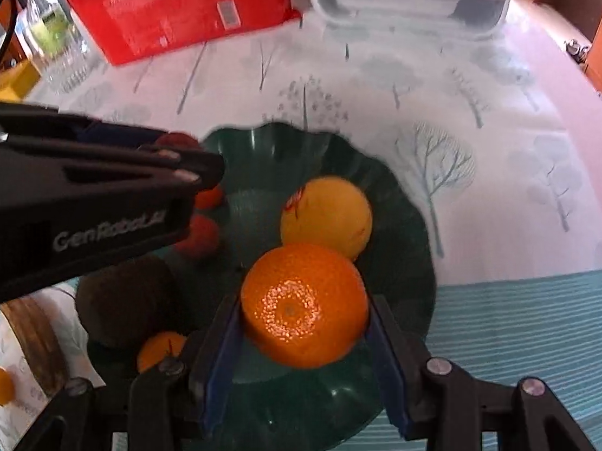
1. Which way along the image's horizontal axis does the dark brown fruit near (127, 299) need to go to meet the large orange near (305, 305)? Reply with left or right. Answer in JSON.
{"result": "right"}
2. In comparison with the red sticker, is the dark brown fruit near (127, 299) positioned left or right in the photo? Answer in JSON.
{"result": "left"}
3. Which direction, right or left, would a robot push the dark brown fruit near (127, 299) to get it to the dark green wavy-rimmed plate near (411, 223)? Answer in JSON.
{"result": "right"}
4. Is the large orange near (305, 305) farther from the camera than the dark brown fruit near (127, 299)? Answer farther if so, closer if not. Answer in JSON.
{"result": "closer"}
